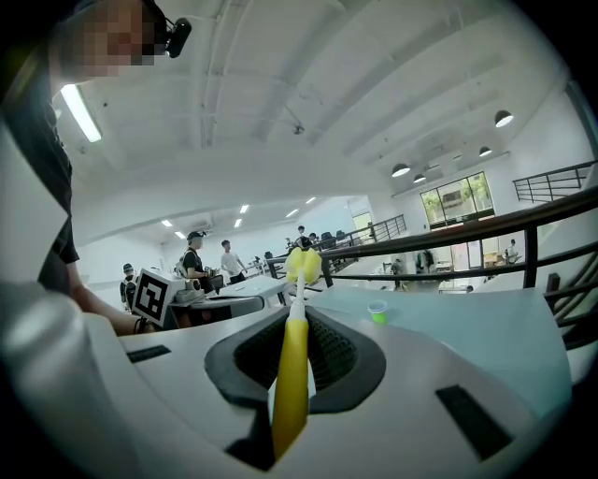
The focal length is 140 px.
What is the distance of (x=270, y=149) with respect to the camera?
292.3 cm

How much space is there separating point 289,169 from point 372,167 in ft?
11.633

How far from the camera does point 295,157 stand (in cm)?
321.9

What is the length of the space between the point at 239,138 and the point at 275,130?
0.754 meters

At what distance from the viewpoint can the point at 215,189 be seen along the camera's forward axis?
7.386 feet

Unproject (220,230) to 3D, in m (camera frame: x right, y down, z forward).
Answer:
(-3.050, -0.282, 5.253)

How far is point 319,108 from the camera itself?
2.251 m

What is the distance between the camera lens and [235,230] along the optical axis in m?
5.393

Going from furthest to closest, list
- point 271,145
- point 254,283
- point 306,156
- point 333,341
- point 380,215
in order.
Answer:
point 380,215 > point 306,156 > point 271,145 > point 254,283 > point 333,341

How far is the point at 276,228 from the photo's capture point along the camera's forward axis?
5.751 meters

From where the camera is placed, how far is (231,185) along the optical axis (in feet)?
7.898

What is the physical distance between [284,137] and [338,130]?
4.613ft

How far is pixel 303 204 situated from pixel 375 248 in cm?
502.2

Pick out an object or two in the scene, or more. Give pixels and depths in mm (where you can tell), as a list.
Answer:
- brush (291, 374)
- cup (377, 312): 449 mm

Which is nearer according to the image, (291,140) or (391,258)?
(291,140)

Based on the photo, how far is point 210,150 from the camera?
2260 millimetres

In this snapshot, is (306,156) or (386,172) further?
(386,172)

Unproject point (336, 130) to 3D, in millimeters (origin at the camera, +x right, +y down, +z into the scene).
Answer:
(999, -2679, 2952)
